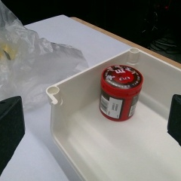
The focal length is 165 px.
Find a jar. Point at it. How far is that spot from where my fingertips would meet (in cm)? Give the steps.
Where the fingertips would meet: at (94, 100), depth ≈ 11.2 cm
Jar: at (120, 92), depth ≈ 24.2 cm
Forward = object depth - fingertip depth = 24.2 - 11.2 = 13.0 cm
Right of the fingertips ≈ 4.8 cm
Down from the fingertips ≈ -0.4 cm
Total distance = √(forward² + right² + down²) = √(13.0² + 4.8² + (-0.4)²) = 13.9 cm
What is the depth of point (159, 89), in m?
0.30
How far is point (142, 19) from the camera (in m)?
1.52
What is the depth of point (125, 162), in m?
0.23
